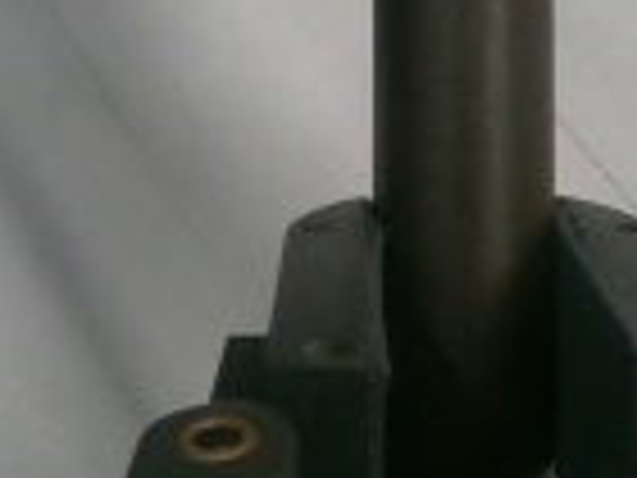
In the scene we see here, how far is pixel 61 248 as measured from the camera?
20.6cm

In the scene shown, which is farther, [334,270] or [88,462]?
[88,462]

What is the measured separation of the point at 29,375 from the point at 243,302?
43 millimetres

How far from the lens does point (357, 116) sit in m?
0.233

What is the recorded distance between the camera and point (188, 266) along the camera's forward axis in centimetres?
20.7

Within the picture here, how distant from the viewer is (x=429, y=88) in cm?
8.7

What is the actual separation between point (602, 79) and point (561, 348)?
0.571 feet

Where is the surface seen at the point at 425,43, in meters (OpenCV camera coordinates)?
(0.010, -0.017, 0.087)

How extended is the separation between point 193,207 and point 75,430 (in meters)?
0.054

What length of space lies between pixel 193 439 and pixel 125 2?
190 mm

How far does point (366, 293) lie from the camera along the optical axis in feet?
0.256

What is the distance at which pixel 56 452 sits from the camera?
0.184 m

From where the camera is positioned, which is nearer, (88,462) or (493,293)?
(493,293)

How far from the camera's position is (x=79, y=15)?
0.239 metres

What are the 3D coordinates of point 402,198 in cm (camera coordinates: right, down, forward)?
(0.8, -0.4, 8.7)

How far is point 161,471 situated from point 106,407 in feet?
0.417

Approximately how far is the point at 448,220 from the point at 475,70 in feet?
0.045

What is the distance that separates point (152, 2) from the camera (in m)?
0.244

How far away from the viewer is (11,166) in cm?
21.5

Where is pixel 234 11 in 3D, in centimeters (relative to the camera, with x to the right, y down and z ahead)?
(-2.0, -5.6, 24.5)
